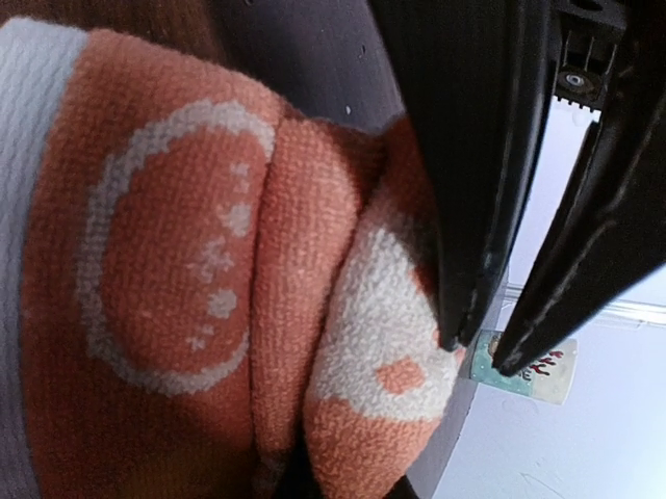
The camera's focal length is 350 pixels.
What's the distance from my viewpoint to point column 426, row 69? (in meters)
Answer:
It's about 0.032m away.
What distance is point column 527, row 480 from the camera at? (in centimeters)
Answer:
Depth: 43.6cm.
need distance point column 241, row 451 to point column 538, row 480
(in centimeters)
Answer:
About 60.5cm.
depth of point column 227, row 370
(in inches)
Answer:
2.5in.
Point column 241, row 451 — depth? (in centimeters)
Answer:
About 7.3cm.
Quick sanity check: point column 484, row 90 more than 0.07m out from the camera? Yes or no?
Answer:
no
